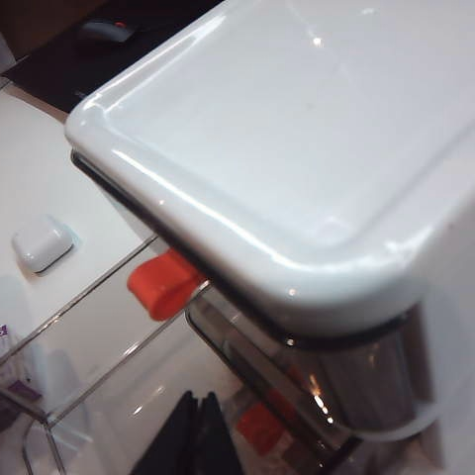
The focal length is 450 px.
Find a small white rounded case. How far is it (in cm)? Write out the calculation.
Pixel: (45, 244)
Endpoints: (18, 262), (63, 224)
Size in the image = √((63 - 18)² + (262 - 224)²) = 59 px
Real size ≈ 4.7 cm
Distance from the camera = focal length × real size / size in the image = 450 × 4.7 / 59 = 35.8 cm
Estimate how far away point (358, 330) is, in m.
0.076
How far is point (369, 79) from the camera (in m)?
0.108
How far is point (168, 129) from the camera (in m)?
0.126
